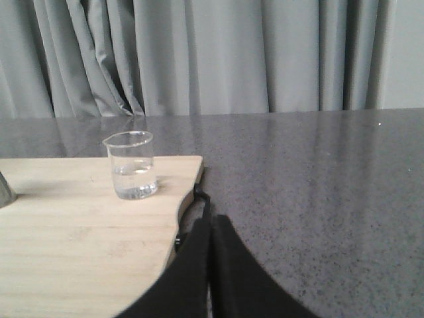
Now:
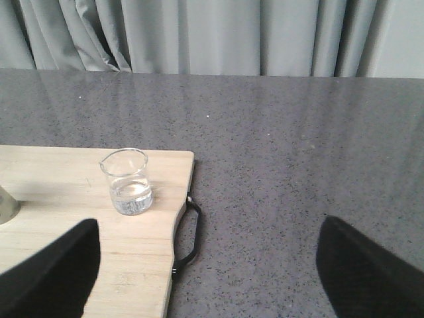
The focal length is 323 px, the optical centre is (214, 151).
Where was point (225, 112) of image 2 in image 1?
[235, 136]
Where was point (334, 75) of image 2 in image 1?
[343, 109]
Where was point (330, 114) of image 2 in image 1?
[342, 133]
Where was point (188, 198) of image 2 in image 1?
[196, 189]
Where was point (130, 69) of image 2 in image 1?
[143, 113]
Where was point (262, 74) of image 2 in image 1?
[270, 111]
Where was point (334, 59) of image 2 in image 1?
[340, 94]
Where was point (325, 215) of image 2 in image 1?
[349, 201]
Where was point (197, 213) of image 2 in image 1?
[205, 203]
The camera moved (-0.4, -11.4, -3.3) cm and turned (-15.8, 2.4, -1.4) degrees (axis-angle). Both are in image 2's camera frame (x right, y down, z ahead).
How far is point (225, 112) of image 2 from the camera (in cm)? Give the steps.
Same point in image 1: (235, 136)
Lens distortion: small
With the camera's turn undone = (235, 136) rotated by (15.8, -2.4, 1.4) degrees = (224, 44)
Disparity in y = 44 − 112 = -68 px
Pixels from centre = 44 − 151 = -107 px
Depth = (focal length × move down − pixels from centre × move ahead) / disparity = (323 × (-11.4) − (-107) × (-3.3)) / (-68) = (-3682.2 − 353.1) / (-68) = -4035.3 / (-68) = 59.3 cm
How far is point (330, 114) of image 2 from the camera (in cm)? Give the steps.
Same point in image 1: (342, 133)
Lens distortion: small
With the camera's turn undone = (342, 133) rotated by (15.8, -2.4, 1.4) degrees = (334, 44)
Disparity in y = 44 − 114 = -70 px
Pixels from centre = 44 − 151 = -107 px
Depth = (focal length × move down − pixels from centre × move ahead) / disparity = (323 × (-11.4) − (-107) × (-3.3)) / (-70) = (-3682.2 − 353.1) / (-70) = -4035.3 / (-70) = 57.6 cm
